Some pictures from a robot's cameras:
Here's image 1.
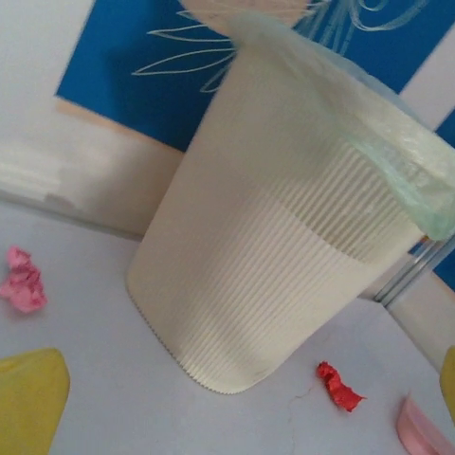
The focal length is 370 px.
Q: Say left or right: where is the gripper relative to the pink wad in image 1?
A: Right.
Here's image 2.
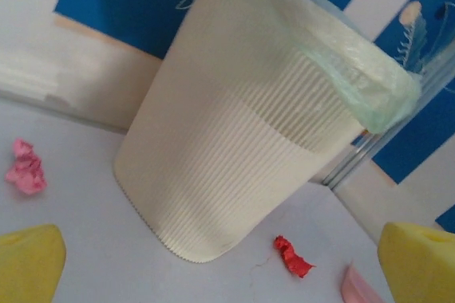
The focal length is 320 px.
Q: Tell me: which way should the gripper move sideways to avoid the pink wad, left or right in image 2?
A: Right.
